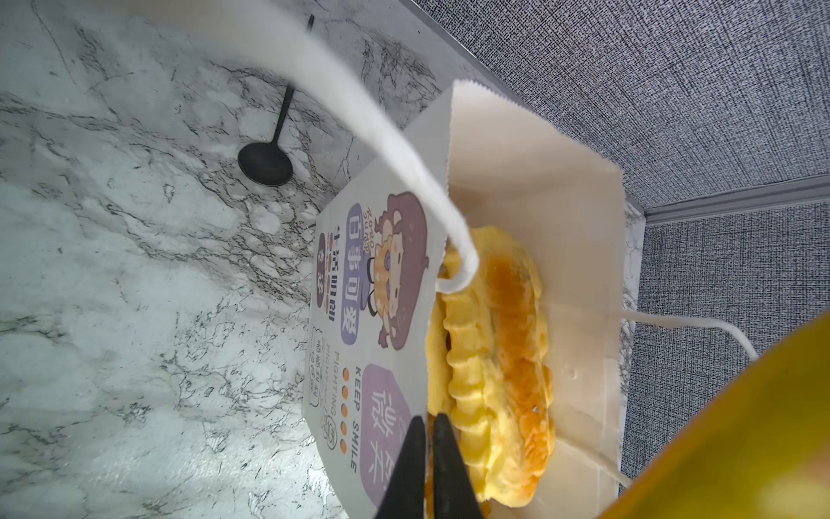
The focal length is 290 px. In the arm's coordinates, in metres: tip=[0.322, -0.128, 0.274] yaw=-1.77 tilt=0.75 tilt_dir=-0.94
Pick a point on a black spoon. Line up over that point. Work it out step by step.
Black spoon: pixel (263, 161)
Going straight down, the gripper lands at: (384, 402)
Gap right in the image ≈ -0.034 m
Gap up in the image ≈ 0.163 m
Image right, in the arm's axes = (cos(yaw), sin(yaw)) = (cos(-1.77), sin(-1.77)) = (-0.198, -0.980)
Image up, in the arm's axes = (-sin(yaw), cos(yaw)) = (0.980, -0.198)
Move = gap right × image right + gap up × image up = -0.034 × (-0.198, -0.980) + 0.163 × (0.980, -0.198) = (0.166, 0.001) m
New position = tip + move = (0.322, -0.128) + (0.166, 0.001) = (0.488, -0.127) m
Length of the move = √(0.166² + 0.001²) = 0.166 m
Lined up before the move (within 0.02 m)? 0.166 ≥ 0.02, so no
